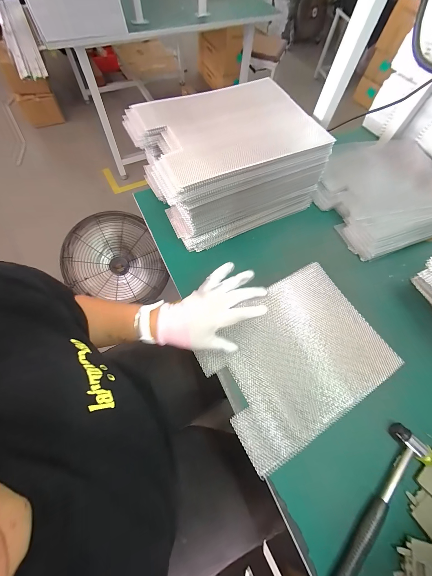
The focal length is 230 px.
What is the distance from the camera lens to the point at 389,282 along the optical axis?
0.514 m

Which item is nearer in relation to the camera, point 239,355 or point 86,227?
point 239,355

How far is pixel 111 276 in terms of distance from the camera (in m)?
0.986

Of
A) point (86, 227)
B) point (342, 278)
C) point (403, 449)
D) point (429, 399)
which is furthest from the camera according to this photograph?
point (86, 227)

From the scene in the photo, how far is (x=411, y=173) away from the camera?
0.634m

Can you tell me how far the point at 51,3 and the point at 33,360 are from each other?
148.2 centimetres

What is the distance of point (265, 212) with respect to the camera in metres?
0.534

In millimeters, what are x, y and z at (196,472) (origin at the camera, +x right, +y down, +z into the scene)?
(-38, 363, 458)

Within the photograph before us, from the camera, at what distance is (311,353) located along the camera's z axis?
0.433 metres

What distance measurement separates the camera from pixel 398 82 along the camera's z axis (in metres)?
0.636

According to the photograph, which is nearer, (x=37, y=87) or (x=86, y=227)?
(x=86, y=227)

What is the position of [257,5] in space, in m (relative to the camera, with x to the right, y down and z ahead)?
(0.190, -1.302, 1.042)

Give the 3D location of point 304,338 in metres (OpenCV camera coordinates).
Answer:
(0.169, 0.095, 0.445)

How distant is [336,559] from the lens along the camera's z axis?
31.8cm

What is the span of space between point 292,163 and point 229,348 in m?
0.365

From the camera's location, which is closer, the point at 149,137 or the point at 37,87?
the point at 149,137

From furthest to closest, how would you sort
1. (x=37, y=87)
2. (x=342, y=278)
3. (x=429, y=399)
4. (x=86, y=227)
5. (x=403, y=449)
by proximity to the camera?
(x=37, y=87)
(x=86, y=227)
(x=342, y=278)
(x=429, y=399)
(x=403, y=449)

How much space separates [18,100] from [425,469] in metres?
2.795

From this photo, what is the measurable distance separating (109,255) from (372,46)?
266.5 centimetres

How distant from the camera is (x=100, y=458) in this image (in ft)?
0.814

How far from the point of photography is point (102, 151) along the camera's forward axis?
5.119 feet

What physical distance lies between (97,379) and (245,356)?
0.816 feet

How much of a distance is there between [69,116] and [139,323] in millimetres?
2097
